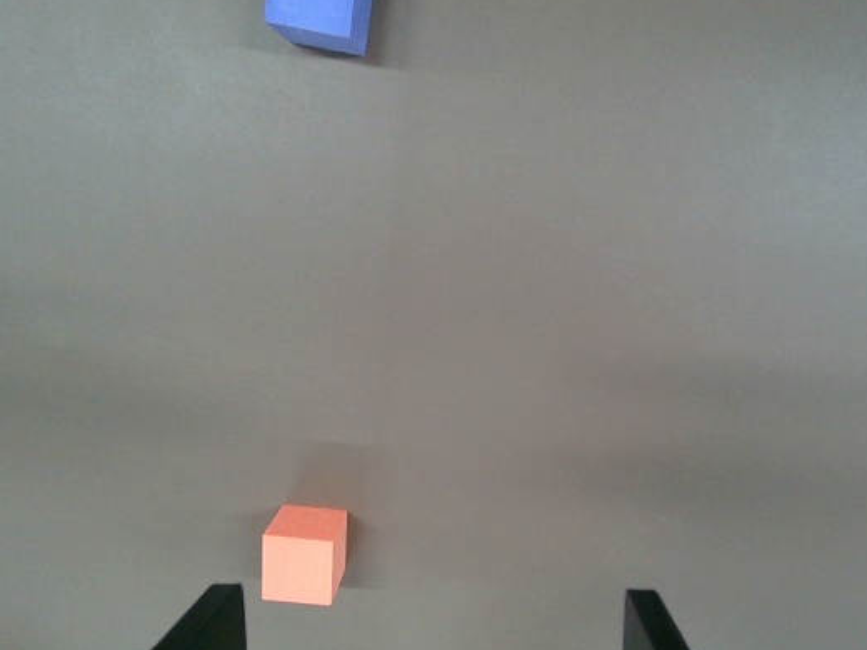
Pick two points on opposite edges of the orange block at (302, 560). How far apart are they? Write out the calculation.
True size ≈ 8.2 cm
Opposite edges: (300, 601), (306, 507)
Apparent size = √((306 - 300)² + (601 - 507)²) = 94 px
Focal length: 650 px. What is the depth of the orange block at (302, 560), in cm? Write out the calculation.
Distance = focal length × true size / apparent size = 650 × 8.2 / 94 = 56.7 cm
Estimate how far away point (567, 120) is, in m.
0.513
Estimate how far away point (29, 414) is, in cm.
57.3
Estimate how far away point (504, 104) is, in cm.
51.0
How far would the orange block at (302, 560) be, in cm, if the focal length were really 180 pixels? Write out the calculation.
Distance = focal length × true size / apparent size = 180 × 8.2 / 94 = 15.7 cm
